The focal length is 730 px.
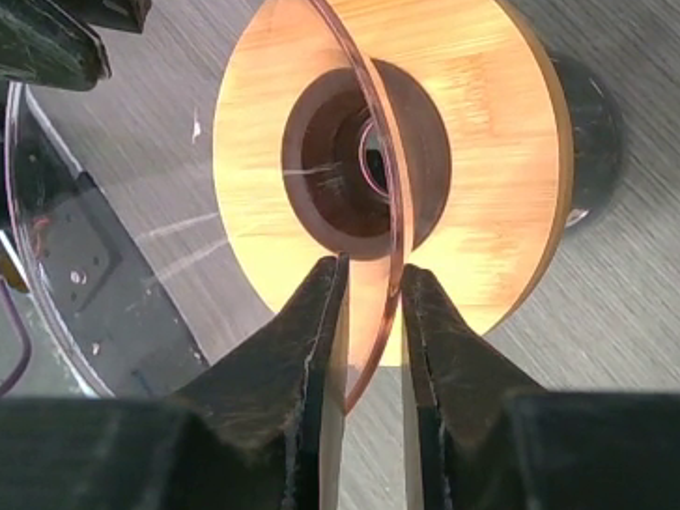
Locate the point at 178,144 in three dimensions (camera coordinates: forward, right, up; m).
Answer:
(0.203, -0.044, 0.031)

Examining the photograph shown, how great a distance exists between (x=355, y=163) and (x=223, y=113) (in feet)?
0.14

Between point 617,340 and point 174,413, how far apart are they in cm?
30.3

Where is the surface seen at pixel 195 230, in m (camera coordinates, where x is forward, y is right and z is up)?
(0.211, -0.041, 0.007)

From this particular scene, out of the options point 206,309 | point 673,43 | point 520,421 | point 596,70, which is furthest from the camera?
point 596,70

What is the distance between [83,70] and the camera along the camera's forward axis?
6.24 inches

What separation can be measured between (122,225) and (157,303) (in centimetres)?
2.3

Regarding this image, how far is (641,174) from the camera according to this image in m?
0.30

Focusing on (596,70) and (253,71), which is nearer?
(253,71)

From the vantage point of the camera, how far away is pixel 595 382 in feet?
1.06

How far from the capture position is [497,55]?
17.8cm

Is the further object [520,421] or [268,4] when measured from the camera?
[268,4]

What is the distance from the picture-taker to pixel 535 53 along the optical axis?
17.5 centimetres

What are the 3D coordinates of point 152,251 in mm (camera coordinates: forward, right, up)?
(200, -50, 1)

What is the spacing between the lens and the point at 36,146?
7.07 inches

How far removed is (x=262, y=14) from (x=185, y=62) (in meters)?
0.02

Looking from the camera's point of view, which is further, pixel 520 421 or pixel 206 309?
pixel 206 309

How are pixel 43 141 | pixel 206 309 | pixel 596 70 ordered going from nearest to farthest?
pixel 43 141, pixel 206 309, pixel 596 70

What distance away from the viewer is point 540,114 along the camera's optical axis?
175 millimetres

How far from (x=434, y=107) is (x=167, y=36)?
70 millimetres

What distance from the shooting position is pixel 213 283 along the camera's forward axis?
0.21 meters

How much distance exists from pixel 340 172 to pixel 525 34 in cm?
7.0

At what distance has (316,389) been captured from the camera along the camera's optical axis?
0.09 m
